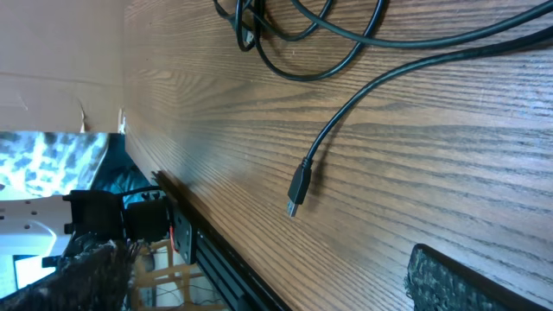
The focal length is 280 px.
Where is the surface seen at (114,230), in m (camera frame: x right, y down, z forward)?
(-0.223, 0.106, 0.389)

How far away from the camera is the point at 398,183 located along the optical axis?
175 millimetres

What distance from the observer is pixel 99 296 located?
0.251ft

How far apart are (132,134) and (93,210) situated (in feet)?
1.687

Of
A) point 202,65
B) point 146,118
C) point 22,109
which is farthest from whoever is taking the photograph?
point 22,109

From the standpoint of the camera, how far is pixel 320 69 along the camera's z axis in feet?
0.730

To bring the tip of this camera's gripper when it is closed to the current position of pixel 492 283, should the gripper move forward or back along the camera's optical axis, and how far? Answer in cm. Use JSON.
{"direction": "back", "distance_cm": 2.8}

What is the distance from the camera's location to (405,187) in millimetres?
171

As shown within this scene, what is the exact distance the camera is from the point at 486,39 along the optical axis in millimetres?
135

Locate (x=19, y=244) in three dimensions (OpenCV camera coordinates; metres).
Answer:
(-0.306, 0.108, 0.334)

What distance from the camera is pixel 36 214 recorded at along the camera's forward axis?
33.8 cm

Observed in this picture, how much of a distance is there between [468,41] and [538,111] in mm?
46

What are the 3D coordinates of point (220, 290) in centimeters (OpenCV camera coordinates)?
(-6.8, 17.4, 35.6)

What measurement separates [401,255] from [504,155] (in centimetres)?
8.2

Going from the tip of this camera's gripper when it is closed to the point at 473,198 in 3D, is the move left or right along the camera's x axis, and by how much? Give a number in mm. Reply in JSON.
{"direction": "right", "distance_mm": 102}

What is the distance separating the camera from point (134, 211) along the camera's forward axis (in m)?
0.429

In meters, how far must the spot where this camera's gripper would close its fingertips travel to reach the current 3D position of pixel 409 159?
0.115

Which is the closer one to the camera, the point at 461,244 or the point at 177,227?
the point at 461,244

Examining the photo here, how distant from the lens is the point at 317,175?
0.230 meters

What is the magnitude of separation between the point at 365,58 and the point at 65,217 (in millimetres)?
394

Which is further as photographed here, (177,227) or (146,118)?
(146,118)

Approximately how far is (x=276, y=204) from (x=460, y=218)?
162 millimetres

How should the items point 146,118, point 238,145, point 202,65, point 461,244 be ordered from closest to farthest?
point 461,244 → point 238,145 → point 202,65 → point 146,118

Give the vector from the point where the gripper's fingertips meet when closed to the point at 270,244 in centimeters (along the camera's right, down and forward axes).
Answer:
(-0.3, 5.8, 19.3)

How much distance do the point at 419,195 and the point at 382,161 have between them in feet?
0.102

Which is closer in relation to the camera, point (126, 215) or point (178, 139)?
point (126, 215)

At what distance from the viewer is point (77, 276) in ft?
0.223
